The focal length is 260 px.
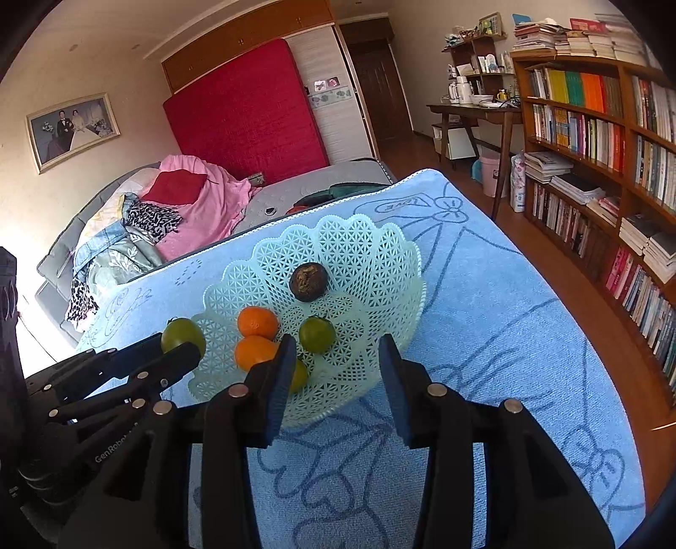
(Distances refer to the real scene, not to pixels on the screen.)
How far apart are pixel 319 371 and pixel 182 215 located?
1.44 metres

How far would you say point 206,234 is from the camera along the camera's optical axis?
1371 millimetres

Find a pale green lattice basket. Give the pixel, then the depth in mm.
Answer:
[338,223], 268 mm

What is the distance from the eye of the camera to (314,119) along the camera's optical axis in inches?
101.71

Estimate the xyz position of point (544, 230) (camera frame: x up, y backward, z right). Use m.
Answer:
(0.295, -1.227, 1.321)

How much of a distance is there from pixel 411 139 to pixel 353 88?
1.72m

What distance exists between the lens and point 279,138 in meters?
2.63

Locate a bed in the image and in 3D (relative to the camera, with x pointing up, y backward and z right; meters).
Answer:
(289, 191), at (0.631, -1.833, -0.338)

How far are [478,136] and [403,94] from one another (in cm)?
283.0

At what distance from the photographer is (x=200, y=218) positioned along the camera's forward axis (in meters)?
1.38

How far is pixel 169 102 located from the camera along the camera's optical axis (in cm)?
230.2

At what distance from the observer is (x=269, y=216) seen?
152.9cm

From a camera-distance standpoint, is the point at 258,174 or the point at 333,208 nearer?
the point at 333,208

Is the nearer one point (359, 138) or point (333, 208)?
point (333, 208)

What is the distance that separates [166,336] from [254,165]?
10.163 feet

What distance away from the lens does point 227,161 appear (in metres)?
2.78

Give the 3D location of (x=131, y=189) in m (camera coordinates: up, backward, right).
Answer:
(0.679, -1.474, -1.584)

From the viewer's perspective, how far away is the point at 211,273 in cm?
39.9

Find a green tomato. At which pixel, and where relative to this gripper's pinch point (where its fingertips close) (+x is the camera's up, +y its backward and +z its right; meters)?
(317,333), offset (-0.009, -0.078, -0.015)

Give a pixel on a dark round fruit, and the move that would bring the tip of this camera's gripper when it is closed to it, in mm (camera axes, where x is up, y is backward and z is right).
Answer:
(309,281), offset (32, -127, -27)

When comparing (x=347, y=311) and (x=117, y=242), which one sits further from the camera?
(x=117, y=242)
